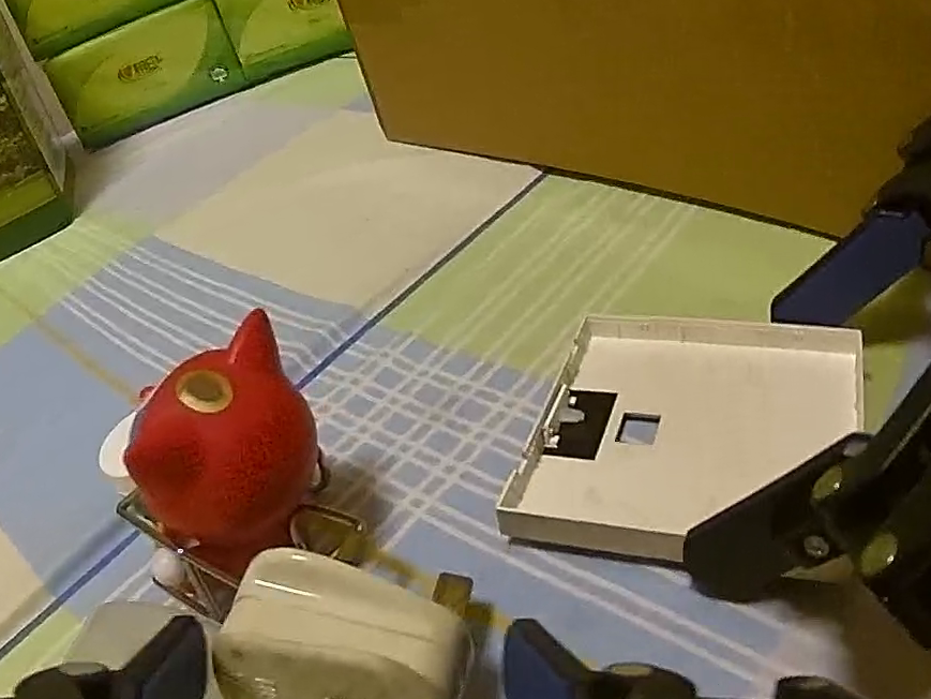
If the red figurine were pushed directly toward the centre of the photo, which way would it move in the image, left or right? Right
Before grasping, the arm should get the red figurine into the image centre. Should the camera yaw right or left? Left
